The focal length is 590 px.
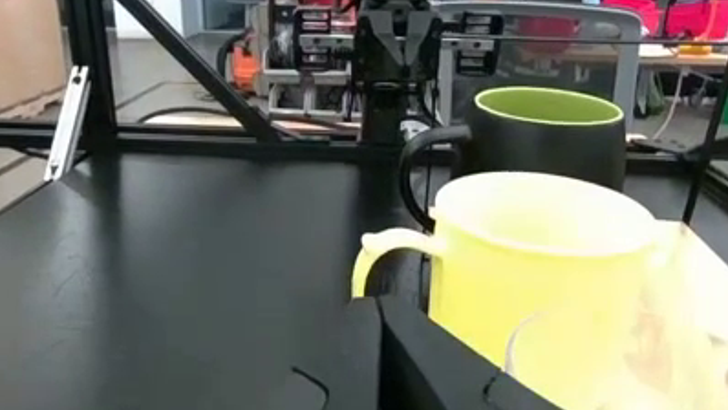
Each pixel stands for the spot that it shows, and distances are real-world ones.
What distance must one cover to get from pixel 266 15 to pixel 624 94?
1433mm

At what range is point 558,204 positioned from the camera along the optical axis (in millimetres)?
267

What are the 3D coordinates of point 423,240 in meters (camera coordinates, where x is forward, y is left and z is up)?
(0.240, -0.023, -0.014)

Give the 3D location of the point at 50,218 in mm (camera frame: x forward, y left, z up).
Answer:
(507, 279, -12)

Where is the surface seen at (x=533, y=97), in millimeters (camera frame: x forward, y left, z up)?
(376, -103, 66)

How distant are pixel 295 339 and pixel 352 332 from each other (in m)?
0.293

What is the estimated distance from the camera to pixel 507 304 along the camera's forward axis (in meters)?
0.217

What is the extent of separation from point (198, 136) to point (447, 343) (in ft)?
2.240

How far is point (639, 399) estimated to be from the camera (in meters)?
0.276

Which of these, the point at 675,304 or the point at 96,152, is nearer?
the point at 675,304

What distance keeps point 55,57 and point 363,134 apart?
10.596 feet

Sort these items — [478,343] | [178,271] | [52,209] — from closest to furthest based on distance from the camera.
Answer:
[478,343] → [178,271] → [52,209]

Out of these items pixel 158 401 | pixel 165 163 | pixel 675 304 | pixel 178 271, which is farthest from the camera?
pixel 165 163

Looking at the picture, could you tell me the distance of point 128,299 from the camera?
1.305ft

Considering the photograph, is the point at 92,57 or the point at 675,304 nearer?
the point at 675,304

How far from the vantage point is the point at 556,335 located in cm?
21.7

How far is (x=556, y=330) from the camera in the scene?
0.707ft

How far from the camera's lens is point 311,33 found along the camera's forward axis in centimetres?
53.6

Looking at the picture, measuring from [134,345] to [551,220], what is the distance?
250mm

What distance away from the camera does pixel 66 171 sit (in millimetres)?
620

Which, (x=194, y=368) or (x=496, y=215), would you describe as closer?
(x=496, y=215)

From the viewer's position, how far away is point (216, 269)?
444 millimetres

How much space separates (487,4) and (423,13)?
0.197ft
